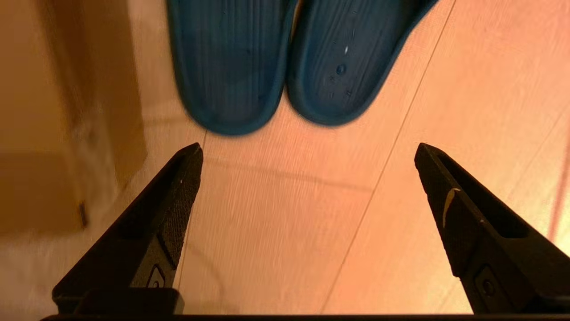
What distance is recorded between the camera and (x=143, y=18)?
0.747ft

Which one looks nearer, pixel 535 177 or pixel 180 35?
pixel 180 35

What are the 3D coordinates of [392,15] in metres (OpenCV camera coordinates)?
(0.089, -0.122, 0.239)

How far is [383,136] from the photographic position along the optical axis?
0.301m

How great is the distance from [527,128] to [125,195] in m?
0.447

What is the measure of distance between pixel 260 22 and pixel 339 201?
20.2 centimetres

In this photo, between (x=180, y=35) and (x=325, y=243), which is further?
(x=325, y=243)

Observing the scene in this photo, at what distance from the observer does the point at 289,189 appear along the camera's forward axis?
0.313 metres

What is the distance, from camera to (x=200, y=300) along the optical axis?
357 millimetres

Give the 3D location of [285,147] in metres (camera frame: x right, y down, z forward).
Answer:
(-0.001, -0.015, 0.292)

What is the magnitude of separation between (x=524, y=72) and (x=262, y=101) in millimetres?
272

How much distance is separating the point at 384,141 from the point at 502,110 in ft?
0.443

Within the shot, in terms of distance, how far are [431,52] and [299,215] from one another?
0.701 ft

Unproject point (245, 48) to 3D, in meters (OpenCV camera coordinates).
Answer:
(-0.036, -0.097, 0.245)

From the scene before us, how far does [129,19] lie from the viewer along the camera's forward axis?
0.226 m

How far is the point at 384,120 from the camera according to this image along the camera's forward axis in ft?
0.959

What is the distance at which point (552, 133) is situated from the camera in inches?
13.01

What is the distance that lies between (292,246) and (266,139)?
0.139m

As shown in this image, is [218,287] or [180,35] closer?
[180,35]

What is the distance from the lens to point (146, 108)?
25.8 centimetres

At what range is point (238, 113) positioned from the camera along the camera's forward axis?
0.886 ft
